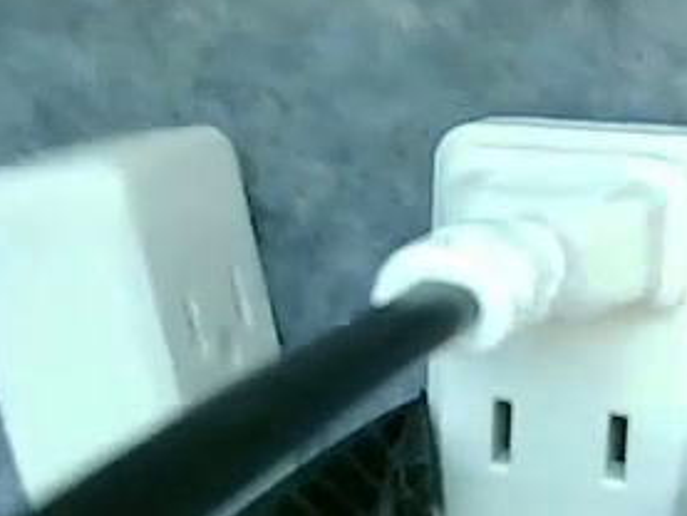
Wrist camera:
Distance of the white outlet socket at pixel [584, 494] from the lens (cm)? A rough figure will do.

Approx. 12 cm

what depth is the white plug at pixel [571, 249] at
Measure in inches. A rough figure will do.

Approx. 4 in

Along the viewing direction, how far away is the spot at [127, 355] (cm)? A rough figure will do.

Approx. 12 cm

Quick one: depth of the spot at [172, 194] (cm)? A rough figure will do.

Approx. 12 cm

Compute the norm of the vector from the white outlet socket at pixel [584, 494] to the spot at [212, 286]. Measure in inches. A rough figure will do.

Approx. 2 in

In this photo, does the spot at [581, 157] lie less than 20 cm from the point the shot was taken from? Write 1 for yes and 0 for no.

1

